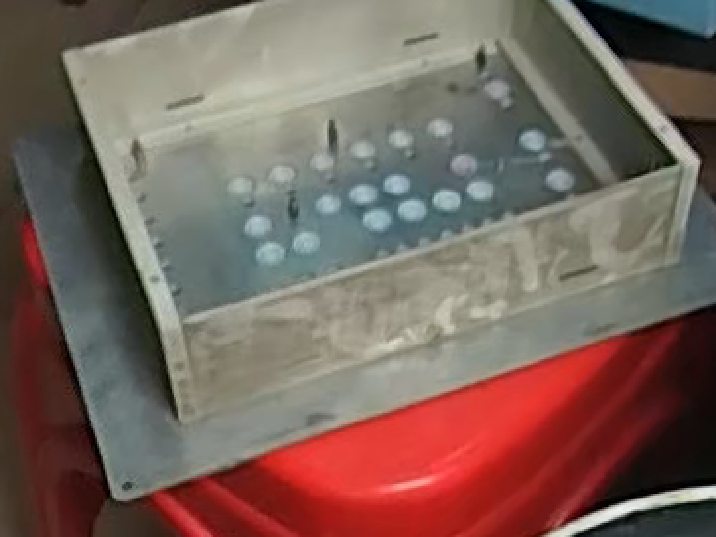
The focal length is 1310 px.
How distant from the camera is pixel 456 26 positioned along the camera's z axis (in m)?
0.672

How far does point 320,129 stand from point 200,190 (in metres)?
0.068

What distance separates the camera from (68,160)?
2.110 feet

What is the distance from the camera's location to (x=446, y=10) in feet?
2.179

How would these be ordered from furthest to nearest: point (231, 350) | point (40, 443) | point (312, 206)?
point (40, 443) → point (312, 206) → point (231, 350)

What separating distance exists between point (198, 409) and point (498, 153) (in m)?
0.203

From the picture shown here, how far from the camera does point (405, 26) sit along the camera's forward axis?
0.665 metres

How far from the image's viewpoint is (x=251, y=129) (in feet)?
2.213

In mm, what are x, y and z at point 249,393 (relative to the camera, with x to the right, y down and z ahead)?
(-45, 52, 547)

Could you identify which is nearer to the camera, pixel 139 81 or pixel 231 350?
pixel 231 350

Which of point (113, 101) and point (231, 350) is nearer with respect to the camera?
point (231, 350)

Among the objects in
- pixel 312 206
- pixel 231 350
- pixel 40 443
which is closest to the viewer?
pixel 231 350

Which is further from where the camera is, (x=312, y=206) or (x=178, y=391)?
(x=312, y=206)

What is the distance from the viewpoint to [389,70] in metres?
0.681

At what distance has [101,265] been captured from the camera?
0.606m

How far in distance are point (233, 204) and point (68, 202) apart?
8.0 cm

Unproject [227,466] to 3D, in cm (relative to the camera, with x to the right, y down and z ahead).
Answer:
(-5.3, 8.1, 54.0)

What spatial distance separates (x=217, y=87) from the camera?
65.5 cm

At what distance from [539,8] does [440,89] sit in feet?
0.213

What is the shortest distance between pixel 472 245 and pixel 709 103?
10.23 inches

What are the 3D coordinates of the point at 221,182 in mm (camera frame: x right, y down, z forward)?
(-67, -42, 647)

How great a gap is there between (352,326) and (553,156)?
0.160 m

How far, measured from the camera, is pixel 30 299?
0.631 metres
